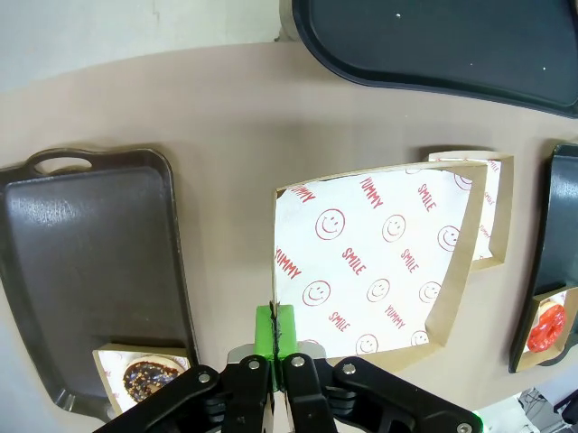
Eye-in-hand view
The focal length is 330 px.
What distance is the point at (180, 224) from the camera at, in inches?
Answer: 14 in
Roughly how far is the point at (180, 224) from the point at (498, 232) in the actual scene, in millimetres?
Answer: 400 mm
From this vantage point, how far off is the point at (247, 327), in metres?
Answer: 0.39 m
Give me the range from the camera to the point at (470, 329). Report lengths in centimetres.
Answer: 43 cm
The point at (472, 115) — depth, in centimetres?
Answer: 34 cm
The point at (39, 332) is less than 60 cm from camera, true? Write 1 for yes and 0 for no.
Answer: 1
